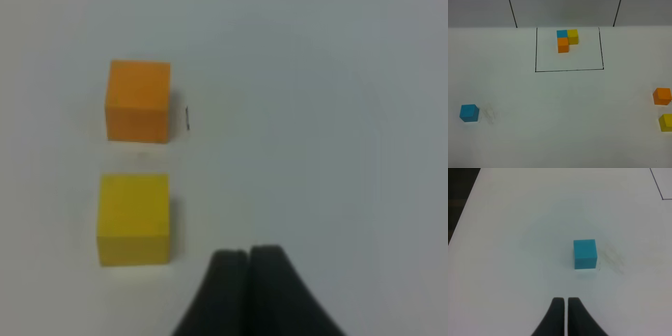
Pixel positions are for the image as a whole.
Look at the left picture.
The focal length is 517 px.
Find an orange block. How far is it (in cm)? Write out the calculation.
Pixel: (137, 98)
Edges: (136, 141), (139, 61)
Size in the image = √((139 − 136)² + (141 − 61)²) = 80 px
Physical size ≈ 5.7 cm
Depth = focal length × physical size / size in the image = 517 × 5.7 / 80 = 36.8 cm
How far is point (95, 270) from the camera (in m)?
0.321
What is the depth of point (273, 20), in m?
0.459
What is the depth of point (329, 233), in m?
0.349
